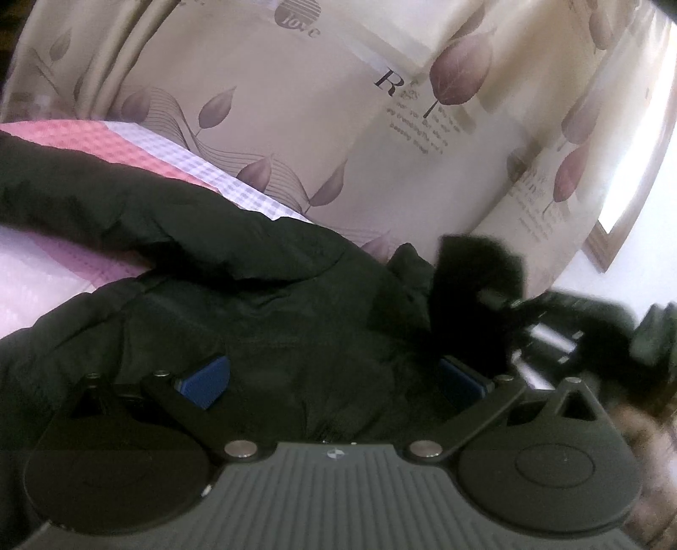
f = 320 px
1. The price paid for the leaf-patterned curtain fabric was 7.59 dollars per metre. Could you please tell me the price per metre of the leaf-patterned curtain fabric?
7.59 dollars per metre
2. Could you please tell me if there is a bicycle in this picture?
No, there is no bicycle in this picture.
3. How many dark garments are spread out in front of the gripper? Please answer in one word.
One
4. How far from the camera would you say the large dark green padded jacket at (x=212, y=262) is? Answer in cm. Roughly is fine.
19cm
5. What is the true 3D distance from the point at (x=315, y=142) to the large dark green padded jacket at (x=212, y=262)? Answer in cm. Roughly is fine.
38cm
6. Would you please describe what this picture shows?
A dark padded garment lies spread over a pink and pale checked surface in front of a gripper, with leaf-patterned curtains behind it and a blurry dark mechanical object on the right.
